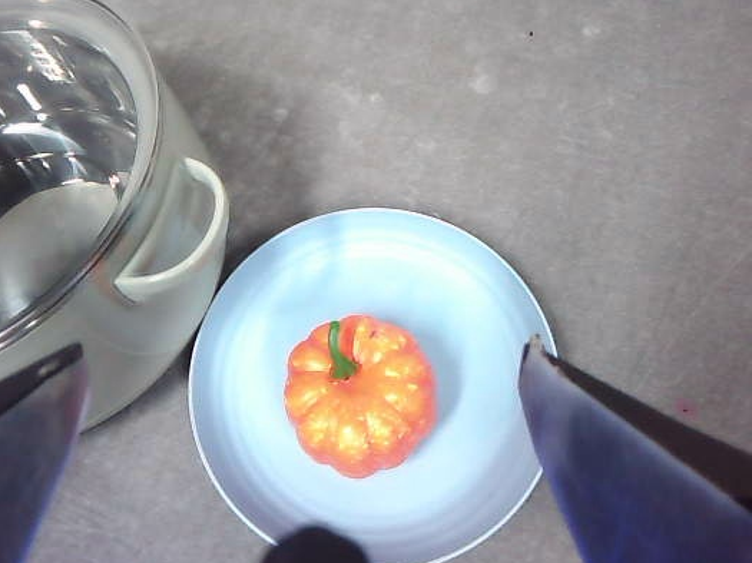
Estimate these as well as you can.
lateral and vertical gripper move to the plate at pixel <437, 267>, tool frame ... Right: 81mm, down: 86mm
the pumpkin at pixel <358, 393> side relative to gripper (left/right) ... Right
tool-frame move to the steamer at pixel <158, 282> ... Left: 65mm, down: 51mm, forward: 145mm
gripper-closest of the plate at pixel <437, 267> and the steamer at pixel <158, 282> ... The steamer
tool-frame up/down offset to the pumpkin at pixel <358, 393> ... Down: 113mm
